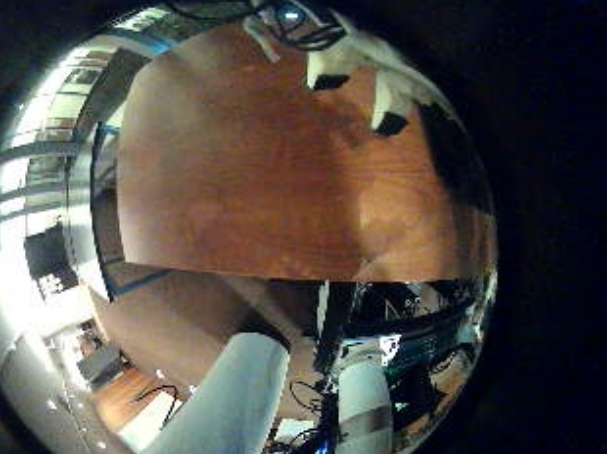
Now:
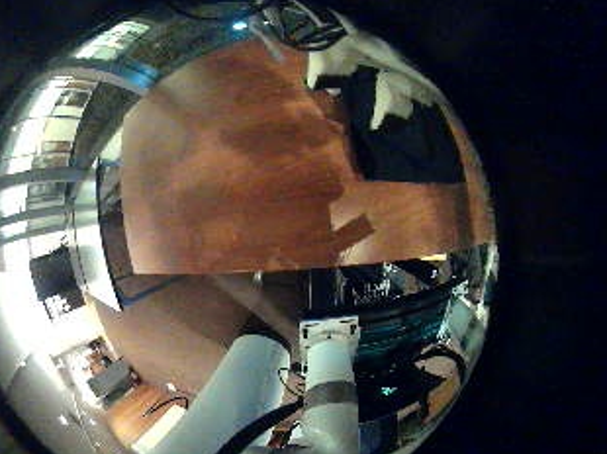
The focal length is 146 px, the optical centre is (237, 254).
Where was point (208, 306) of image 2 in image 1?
[206, 297]
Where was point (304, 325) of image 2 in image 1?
[345, 345]
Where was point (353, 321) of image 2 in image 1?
[394, 340]
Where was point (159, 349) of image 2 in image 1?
[150, 336]
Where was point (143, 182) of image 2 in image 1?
[147, 141]
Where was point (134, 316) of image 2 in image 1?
[127, 301]
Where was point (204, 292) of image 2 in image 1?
[203, 283]
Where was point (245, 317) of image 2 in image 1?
[245, 313]
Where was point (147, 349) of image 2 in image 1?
[138, 335]
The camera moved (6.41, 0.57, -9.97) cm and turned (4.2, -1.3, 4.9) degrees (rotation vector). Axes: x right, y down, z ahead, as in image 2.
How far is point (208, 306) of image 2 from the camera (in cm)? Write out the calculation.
Same point in image 1: (206, 297)
Lens distortion: small
Without the rotation = (206, 297) rotated by (-4.2, 1.3, -4.9) degrees = (213, 311)
Shift in x = 213 - 208 = 5 px, too small to triangulate
Depth ≈ 130.9 cm
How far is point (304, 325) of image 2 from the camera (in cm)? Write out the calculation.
Same point in image 1: (345, 345)
Lens distortion: too large to triangulate
Depth ≈ 27.6 cm
